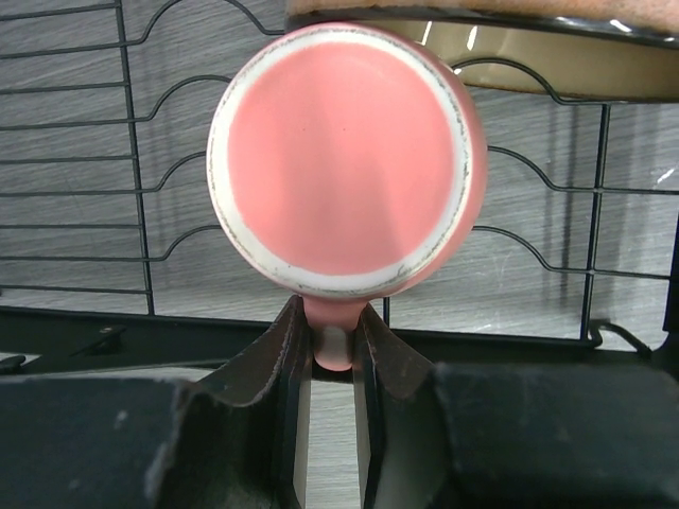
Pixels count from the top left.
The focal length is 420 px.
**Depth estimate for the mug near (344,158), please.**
The mug near (344,158) sits about 0.100 metres away.

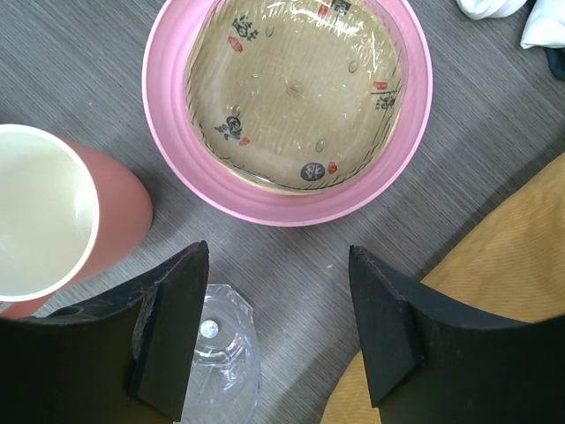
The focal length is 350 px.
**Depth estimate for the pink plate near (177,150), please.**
The pink plate near (177,150) sits about 0.236 metres away.

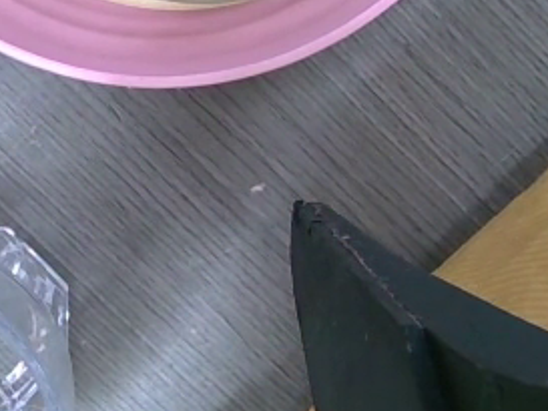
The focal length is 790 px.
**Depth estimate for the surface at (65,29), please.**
The surface at (65,29) sits about 0.209 metres away.

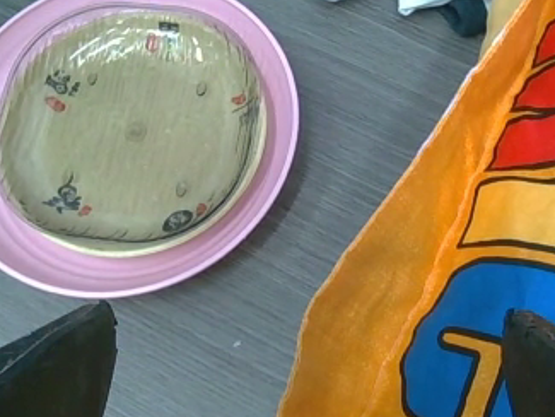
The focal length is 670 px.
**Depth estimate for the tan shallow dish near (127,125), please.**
The tan shallow dish near (127,125) sits about 0.393 metres away.

